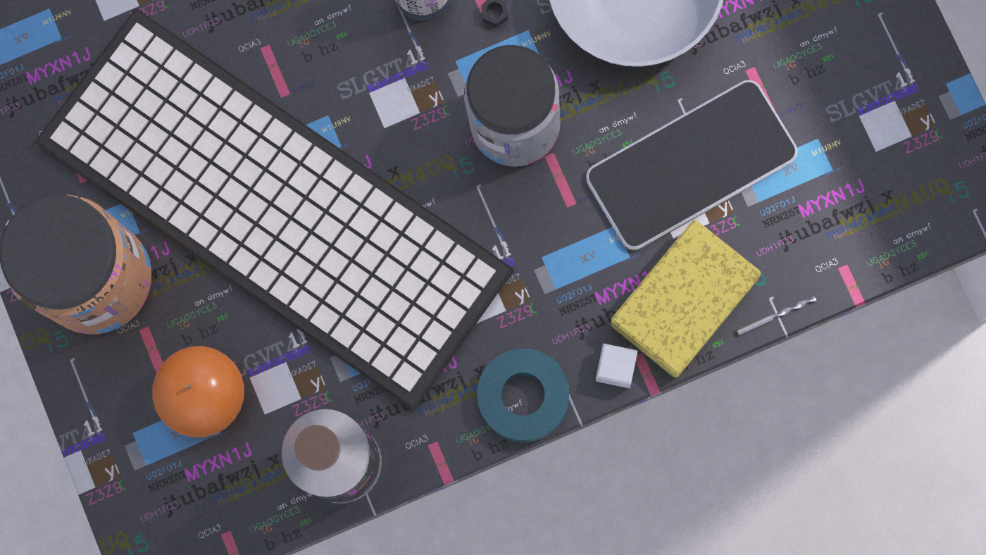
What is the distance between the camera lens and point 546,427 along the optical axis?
4.832 feet

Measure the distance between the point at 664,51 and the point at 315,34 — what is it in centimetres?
27.1

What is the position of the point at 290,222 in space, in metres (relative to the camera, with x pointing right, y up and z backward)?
(-0.153, 0.042, -1.509)

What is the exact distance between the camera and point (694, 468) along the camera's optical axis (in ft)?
7.142

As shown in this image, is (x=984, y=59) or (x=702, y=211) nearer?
(x=702, y=211)

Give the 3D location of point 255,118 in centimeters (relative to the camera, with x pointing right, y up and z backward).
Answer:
(-18.1, 12.1, -152.3)

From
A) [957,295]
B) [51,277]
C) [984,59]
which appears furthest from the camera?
[957,295]

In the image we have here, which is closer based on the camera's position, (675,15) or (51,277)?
(51,277)

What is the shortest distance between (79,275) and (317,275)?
7.33 inches

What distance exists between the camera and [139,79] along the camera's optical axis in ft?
5.026

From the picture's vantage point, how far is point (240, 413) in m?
1.503

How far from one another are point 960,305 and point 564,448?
0.463 metres

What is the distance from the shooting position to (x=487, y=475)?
218.5 centimetres

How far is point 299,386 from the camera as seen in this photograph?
4.937ft

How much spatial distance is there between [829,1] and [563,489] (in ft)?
2.631

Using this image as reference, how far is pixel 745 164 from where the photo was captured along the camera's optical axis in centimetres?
151.0

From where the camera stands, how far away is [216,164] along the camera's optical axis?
1521 millimetres
